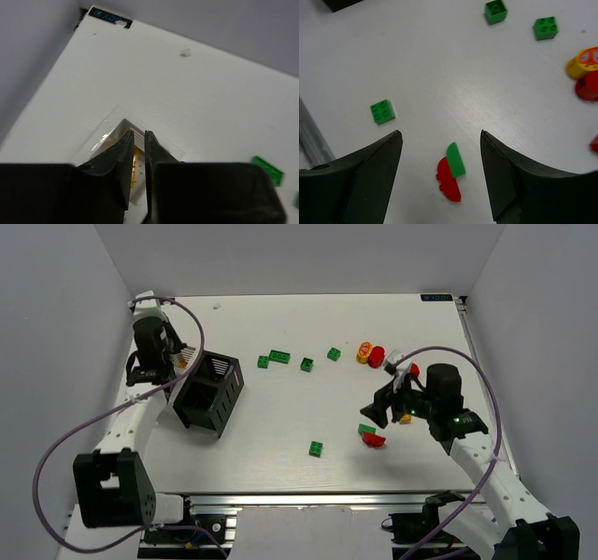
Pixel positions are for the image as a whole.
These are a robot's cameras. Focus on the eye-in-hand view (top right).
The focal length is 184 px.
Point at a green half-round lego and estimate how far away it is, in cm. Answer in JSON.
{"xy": [456, 160], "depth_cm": 26.1}
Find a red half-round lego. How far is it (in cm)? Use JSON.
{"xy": [448, 181], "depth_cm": 25.6}
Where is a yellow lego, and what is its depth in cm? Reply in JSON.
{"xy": [580, 63], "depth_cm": 27.8}
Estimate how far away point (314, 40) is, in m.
0.382
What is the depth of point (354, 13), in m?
0.388
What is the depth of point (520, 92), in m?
0.308
